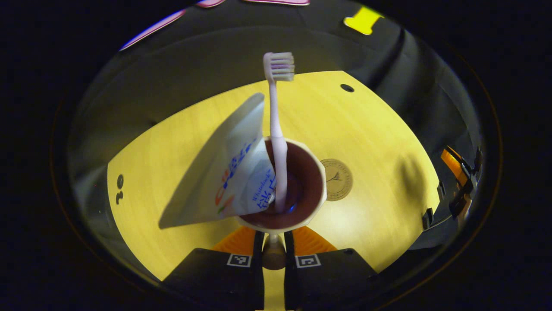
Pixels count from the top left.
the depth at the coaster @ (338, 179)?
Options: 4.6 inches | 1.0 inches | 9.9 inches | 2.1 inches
9.9 inches
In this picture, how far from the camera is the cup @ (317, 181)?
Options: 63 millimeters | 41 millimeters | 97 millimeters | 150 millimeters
97 millimeters
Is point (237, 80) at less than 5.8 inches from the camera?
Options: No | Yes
No
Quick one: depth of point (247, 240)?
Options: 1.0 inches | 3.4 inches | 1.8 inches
3.4 inches
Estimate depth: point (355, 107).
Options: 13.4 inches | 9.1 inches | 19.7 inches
13.4 inches
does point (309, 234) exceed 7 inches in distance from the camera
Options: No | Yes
No
